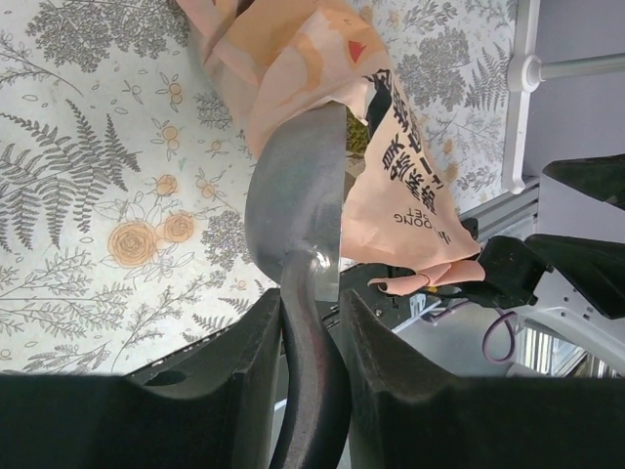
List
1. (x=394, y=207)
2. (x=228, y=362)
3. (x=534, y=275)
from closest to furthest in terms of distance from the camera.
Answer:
(x=228, y=362)
(x=394, y=207)
(x=534, y=275)

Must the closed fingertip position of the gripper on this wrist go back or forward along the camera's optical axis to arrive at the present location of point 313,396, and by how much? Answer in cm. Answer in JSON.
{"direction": "back", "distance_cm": 5.0}

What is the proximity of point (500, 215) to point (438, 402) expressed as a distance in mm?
753

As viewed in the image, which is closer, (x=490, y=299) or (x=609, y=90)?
(x=490, y=299)

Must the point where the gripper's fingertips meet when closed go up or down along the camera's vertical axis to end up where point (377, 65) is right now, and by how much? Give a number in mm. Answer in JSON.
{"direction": "up", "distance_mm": 119}

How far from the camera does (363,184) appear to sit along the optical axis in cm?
27.3

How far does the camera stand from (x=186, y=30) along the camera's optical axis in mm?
349

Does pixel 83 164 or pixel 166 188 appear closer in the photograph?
pixel 83 164

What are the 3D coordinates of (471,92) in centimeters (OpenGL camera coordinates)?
(22.9, 20.5, -60.2)

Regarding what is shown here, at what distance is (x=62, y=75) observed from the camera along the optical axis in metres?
0.304

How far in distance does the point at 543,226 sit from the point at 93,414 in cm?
90.2

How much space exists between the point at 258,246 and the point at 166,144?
234mm

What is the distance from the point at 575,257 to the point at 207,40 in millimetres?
314

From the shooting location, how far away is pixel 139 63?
1.093 feet

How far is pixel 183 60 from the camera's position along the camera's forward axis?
0.353m

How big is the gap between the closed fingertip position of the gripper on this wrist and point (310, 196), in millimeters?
35

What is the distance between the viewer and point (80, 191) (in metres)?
0.326

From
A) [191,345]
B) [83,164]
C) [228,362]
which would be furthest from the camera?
[191,345]

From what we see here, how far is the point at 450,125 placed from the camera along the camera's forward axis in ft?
1.929

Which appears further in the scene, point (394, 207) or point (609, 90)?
point (609, 90)

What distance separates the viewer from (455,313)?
0.685 metres

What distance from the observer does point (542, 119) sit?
2.421 feet

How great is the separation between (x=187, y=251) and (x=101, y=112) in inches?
5.32

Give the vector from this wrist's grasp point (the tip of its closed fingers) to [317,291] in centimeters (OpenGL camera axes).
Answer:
(0.2, 0.0, 0.0)

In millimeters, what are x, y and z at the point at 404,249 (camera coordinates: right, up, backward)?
(66, -11, -299)

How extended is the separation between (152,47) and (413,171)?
229 millimetres

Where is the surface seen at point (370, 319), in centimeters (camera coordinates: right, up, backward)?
(1.5, -2.2, -10.8)
